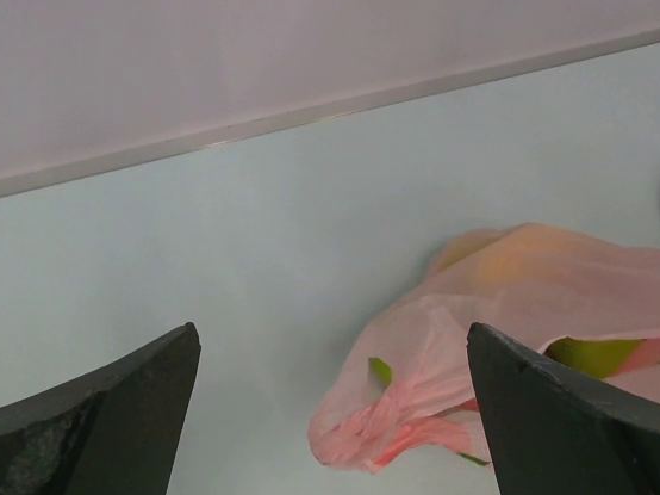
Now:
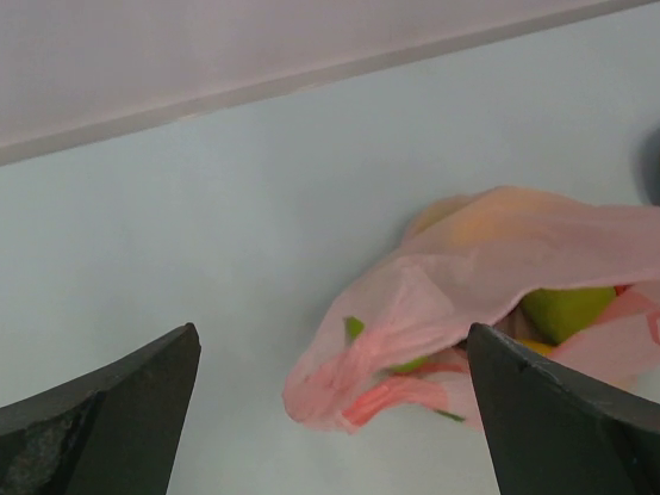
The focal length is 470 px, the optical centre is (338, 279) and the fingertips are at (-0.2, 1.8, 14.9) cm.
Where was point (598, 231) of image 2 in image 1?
[627, 277]
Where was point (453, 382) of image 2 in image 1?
[475, 423]
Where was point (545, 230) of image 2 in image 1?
[571, 274]
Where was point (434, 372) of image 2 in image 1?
[456, 412]
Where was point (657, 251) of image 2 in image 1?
out of view
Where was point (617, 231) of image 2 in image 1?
[646, 278]
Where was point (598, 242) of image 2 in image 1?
[627, 288]
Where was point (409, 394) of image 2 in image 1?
[431, 435]
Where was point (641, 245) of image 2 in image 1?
out of view
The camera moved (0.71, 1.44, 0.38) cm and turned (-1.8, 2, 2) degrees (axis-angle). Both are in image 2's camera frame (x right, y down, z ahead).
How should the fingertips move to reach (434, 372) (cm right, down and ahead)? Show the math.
Match in image 1: (456, 412)
Lens distortion: small
Without the rotation = (456, 412) rotated by (1.8, -2, -2) degrees = (442, 391)
Shift in y = 391 − 372 = 19 px
Pixels from centre = 391 − 279 = 112 px
Depth = (focal length × move down − pixels from centre × move ahead) / shift = (470 × 1.44 − 112 × 0.38) / 19 = (676.8 − 42.56) / 19 = 634.24 / 19 = 33.4 cm
Right of the camera = (x − centre x) × depth / focal length = (434 − 338) × 33.4 / 470 = 6.8 cm
Down from the camera = (y − centre y) × depth / focal length = (372 − 279) × 33.4 / 470 = 6.6 cm
Offset = (right, down, depth) − fingertips = (6.8, 6.6, 33.4) − (-0.2, 1.8, 14.9) = (7.0, 4.8, 18.5) cm
Between the fingers? no
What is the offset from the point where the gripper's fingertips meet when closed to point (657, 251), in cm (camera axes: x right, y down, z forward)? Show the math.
Match in image 1: out of view, so can't triangulate
Estimated depth ≈ 29.6 cm
Right of the camera ≈ 20.3 cm
Down from the camera ≈ -1.8 cm
Offset = (right, down, depth) − fingertips = (20.3, -1.8, 29.6) − (-0.2, 1.8, 14.9) = (20.5, -3.6, 14.7) cm
Between the fingers? no
